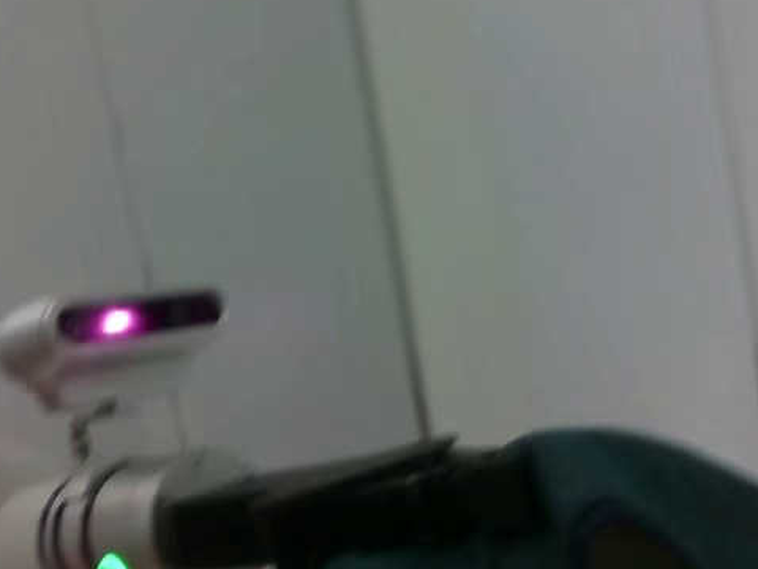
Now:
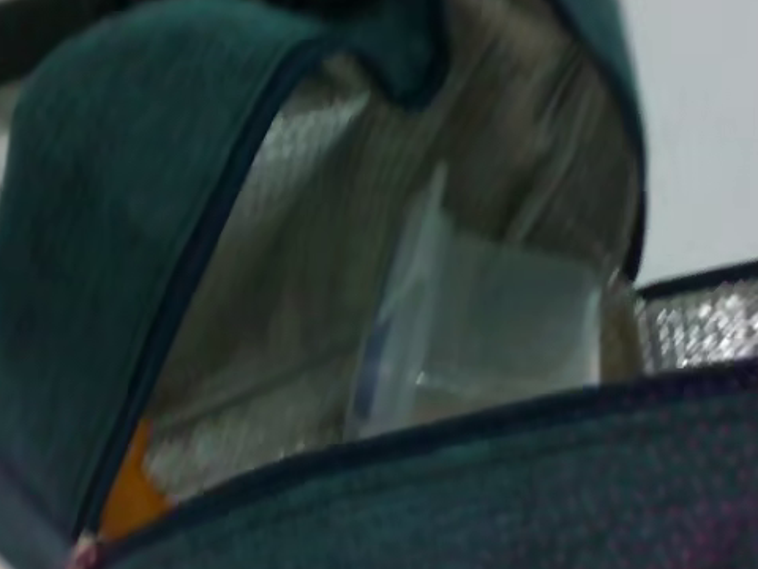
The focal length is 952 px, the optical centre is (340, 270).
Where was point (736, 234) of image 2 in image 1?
out of view
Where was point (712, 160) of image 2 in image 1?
out of view
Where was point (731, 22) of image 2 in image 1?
out of view
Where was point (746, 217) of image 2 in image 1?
out of view
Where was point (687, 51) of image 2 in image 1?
out of view
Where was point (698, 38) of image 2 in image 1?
out of view
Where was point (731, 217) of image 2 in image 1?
out of view
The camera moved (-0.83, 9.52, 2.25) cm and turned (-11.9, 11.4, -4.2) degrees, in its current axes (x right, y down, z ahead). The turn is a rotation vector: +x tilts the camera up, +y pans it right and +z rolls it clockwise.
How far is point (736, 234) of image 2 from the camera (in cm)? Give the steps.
Same point in image 1: out of view, so can't triangulate
Estimated depth ≈ 54.8 cm
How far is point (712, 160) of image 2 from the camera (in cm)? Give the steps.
Same point in image 1: out of view, so can't triangulate
Estimated depth ≈ 55.1 cm
